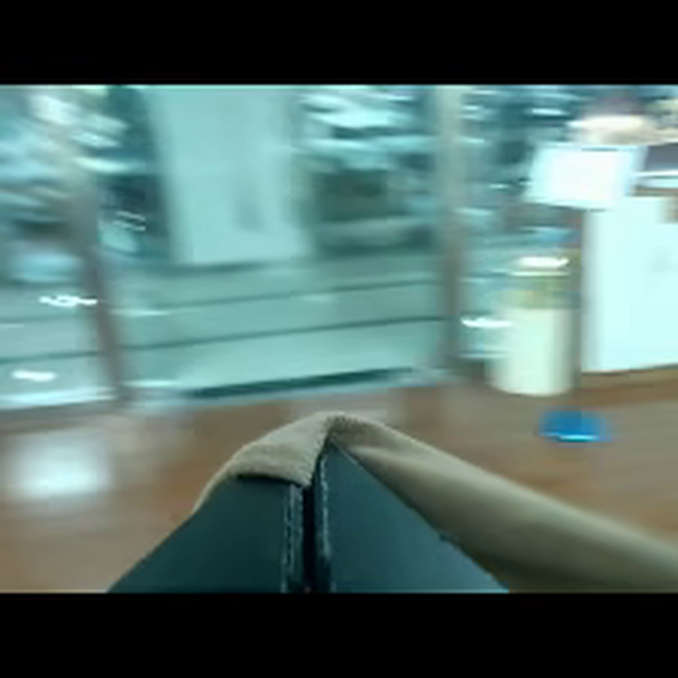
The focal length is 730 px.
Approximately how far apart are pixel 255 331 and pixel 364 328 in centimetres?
17.4

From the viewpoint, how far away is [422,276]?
3.767 ft

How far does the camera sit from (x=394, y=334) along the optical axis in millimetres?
1173

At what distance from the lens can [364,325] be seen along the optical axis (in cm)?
116.8

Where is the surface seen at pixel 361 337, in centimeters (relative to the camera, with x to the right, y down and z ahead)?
(7.3, -2.1, 117.2)

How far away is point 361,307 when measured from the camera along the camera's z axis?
116.0cm

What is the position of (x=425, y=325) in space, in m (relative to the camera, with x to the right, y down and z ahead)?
(0.176, -0.041, 1.172)

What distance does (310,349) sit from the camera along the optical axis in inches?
46.04

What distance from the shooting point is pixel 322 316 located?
1.16 m

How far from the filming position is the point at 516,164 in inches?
41.90

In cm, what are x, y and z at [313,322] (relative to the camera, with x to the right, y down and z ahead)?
(-0.4, -4.5, 115.9)

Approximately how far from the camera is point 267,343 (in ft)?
3.81

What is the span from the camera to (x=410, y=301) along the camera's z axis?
3.809ft
